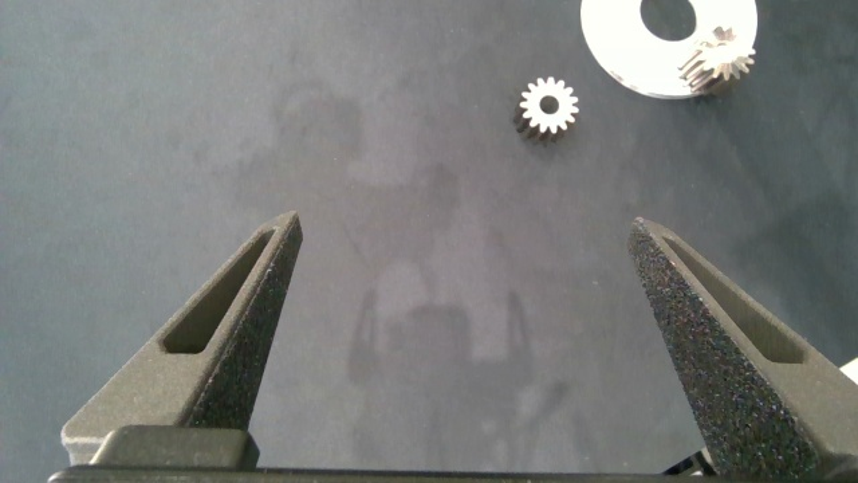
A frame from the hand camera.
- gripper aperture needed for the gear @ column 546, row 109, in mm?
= 41
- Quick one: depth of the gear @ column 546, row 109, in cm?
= 32.3
